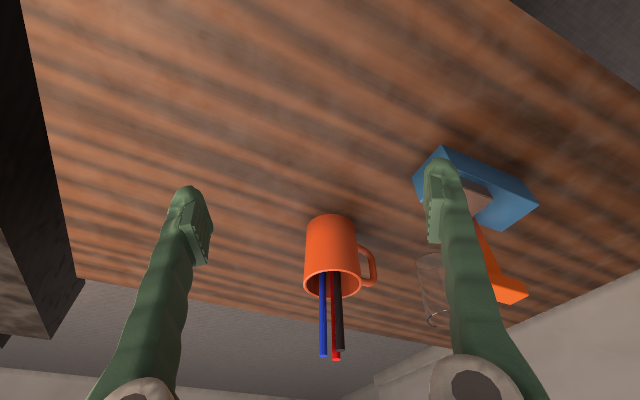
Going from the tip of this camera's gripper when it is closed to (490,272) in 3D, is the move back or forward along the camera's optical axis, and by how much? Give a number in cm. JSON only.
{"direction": "forward", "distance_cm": 13.8}

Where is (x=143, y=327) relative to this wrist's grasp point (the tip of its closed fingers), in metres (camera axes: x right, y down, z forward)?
(-0.050, 0.041, -0.086)

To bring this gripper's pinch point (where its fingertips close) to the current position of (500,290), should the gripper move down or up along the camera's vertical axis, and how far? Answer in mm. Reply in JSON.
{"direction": "down", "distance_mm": 96}

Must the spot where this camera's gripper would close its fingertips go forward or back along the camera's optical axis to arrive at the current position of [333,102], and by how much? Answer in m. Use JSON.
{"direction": "forward", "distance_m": 0.149}

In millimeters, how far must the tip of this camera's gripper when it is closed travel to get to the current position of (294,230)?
310

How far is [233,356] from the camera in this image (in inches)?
125.84

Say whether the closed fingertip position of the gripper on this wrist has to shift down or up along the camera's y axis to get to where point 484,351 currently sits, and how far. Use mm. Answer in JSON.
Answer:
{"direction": "down", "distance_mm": 39}

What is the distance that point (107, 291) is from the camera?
86.56 inches

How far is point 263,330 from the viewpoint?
2.709 metres

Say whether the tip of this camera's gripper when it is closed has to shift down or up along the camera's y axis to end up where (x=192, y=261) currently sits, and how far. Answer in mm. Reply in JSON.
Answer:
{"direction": "down", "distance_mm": 32}

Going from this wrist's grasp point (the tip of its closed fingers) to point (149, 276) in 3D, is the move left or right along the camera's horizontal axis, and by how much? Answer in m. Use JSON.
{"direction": "left", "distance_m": 0.060}

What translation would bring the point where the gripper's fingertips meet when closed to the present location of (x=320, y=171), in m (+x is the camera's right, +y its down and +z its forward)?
(0.004, -0.035, 0.217)

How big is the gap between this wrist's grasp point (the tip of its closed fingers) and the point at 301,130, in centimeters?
19.1

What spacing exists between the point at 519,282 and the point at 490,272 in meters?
0.042

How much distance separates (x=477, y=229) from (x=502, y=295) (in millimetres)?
83

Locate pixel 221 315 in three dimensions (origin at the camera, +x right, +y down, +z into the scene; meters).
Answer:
(-0.818, 0.960, 2.488)

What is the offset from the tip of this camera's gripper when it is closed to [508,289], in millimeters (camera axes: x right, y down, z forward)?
(199, 95, 134)

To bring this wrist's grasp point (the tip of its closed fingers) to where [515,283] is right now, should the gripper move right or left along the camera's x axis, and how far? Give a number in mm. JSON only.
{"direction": "right", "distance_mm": 214}

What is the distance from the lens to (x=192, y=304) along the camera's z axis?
2347 mm
